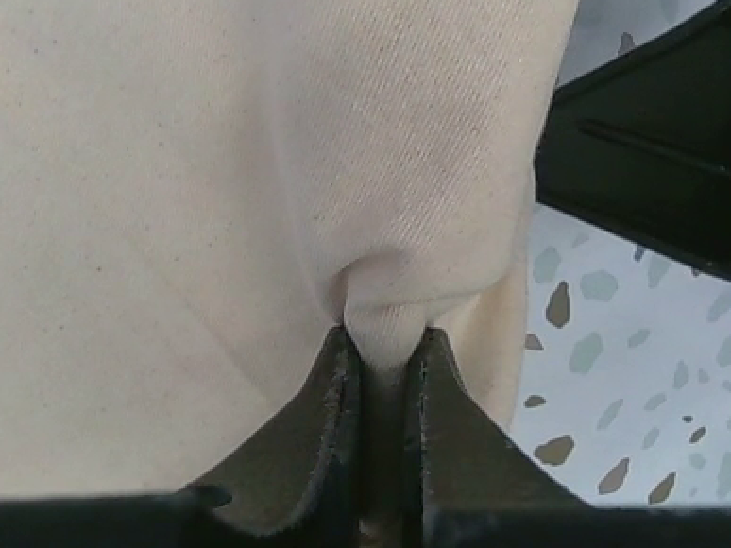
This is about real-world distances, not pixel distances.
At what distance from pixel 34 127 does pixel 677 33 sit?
0.538 ft

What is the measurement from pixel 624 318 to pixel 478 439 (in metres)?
0.250

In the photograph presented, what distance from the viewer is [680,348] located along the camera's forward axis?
0.330 m

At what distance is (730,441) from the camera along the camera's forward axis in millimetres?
356

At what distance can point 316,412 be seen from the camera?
9.9 cm

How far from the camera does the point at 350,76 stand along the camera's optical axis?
0.121 metres

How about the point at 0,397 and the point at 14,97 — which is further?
the point at 0,397

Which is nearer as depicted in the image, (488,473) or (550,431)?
(488,473)

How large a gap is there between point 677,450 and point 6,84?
31.7 centimetres

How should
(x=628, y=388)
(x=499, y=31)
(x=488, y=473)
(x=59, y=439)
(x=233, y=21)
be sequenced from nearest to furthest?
(x=488, y=473)
(x=499, y=31)
(x=233, y=21)
(x=59, y=439)
(x=628, y=388)

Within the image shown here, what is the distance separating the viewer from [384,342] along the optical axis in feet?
0.414

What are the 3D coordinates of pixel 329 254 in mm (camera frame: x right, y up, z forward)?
(-6, 4, 126)

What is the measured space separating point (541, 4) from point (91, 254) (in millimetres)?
142

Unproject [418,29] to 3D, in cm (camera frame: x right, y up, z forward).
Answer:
(0.9, 3.9, 11.6)

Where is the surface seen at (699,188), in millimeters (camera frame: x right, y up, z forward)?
(82, 21, 173)

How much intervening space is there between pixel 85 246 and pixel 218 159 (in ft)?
0.146

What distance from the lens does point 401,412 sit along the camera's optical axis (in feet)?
0.323

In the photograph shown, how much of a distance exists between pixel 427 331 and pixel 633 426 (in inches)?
9.41

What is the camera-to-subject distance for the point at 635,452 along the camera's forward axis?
0.342m

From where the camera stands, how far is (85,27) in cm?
18.8

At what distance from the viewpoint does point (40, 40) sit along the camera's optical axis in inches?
7.47

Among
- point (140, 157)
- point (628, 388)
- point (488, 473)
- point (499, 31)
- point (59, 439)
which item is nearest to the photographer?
point (488, 473)

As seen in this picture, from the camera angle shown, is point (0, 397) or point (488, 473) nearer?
point (488, 473)
